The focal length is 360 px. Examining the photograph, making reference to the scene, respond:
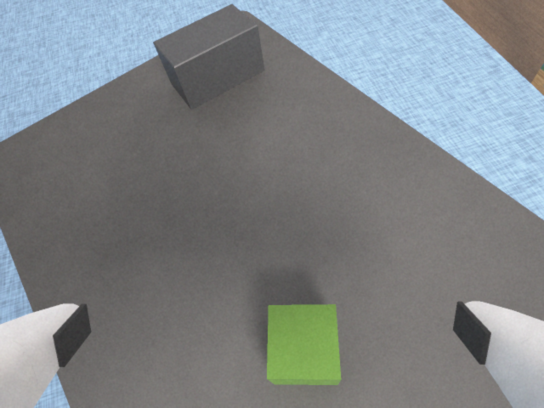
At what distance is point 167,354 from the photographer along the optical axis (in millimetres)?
207

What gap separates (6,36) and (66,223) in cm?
27.4

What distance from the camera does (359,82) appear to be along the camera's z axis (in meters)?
0.30

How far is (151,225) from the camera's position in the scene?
25.2 centimetres

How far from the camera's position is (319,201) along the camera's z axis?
24.6 cm

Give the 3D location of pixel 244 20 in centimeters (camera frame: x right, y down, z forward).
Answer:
(-2.2, -14.4, 28.5)

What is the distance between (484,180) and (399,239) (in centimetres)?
7.3

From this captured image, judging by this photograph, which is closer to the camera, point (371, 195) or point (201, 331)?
point (201, 331)

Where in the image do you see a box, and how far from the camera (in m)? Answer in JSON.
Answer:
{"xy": [212, 55], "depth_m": 0.278}

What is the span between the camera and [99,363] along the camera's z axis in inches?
8.22

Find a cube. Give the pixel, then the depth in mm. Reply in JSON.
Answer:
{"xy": [303, 345], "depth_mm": 170}

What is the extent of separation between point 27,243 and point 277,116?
0.20 meters

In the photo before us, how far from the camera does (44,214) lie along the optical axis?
26.7cm

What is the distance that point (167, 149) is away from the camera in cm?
28.6

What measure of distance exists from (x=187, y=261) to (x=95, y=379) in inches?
3.23

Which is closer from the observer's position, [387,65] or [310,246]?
[310,246]

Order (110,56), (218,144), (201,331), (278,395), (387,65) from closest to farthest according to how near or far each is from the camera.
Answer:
(278,395) < (201,331) < (218,144) < (387,65) < (110,56)

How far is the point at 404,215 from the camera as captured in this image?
0.769ft

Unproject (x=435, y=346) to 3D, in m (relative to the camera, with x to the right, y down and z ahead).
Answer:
(0.087, 0.076, 0.194)
